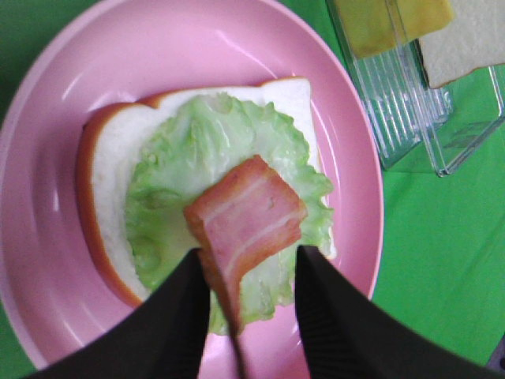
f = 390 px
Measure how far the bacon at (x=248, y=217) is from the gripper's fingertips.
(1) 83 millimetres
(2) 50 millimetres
(2) 50 millimetres
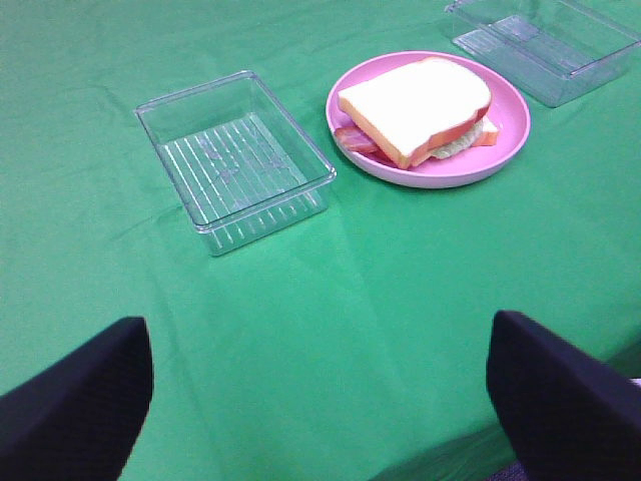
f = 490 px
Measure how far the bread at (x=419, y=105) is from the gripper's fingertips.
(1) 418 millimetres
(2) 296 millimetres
(1) 418 millimetres
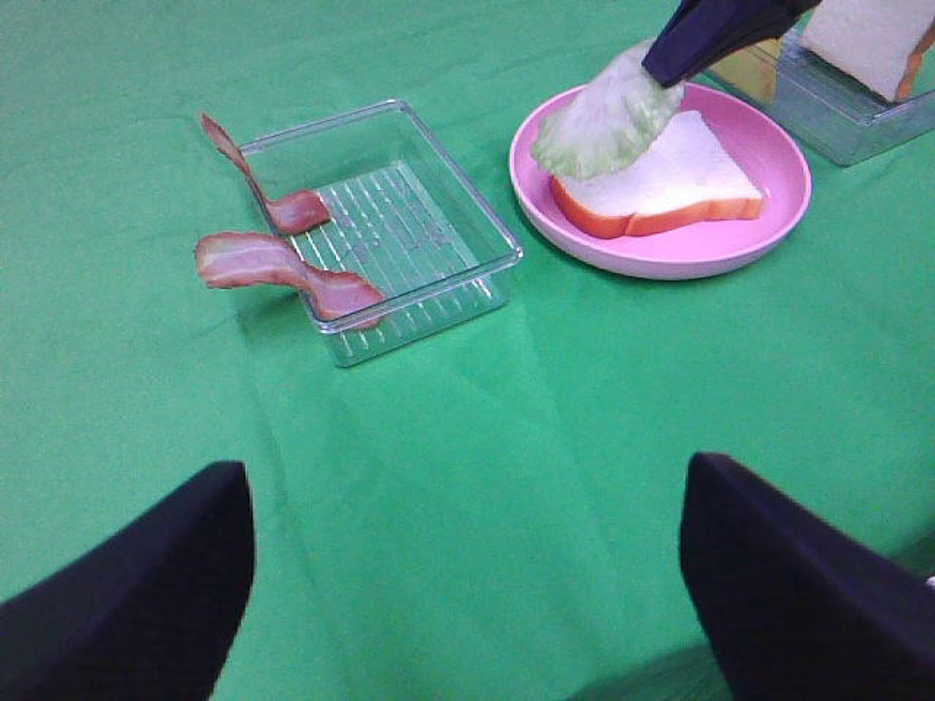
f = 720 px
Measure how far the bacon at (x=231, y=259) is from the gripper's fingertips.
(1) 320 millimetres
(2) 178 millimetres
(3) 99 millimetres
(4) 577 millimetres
(1) 320 millimetres
